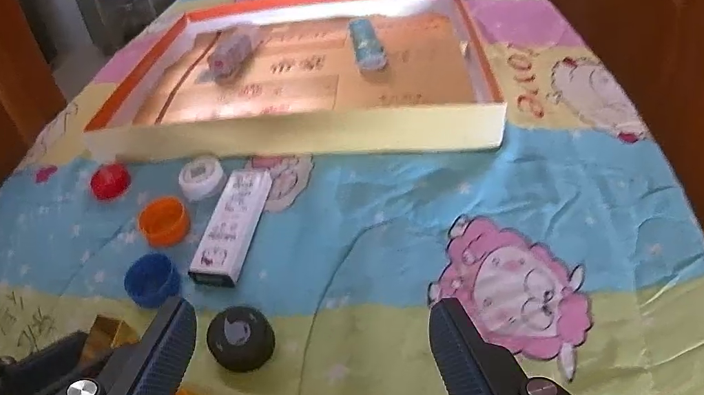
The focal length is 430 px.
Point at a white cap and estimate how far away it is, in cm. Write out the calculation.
Position in the image: (203, 176)
Endpoints: (180, 188), (222, 167)
Span in the image = √((222 - 180)² + (188 - 167)²) = 47 px
Actual span ≈ 3.0 cm
Distance = focal length × actual span / span in the image = 430 × 3.0 / 47 = 27.4 cm
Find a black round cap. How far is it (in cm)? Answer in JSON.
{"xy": [241, 334], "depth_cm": 17.6}
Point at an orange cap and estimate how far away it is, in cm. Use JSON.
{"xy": [164, 219], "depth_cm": 24.4}
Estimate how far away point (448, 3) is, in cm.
38.5
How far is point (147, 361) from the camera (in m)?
0.08
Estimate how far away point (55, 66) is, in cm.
244.2
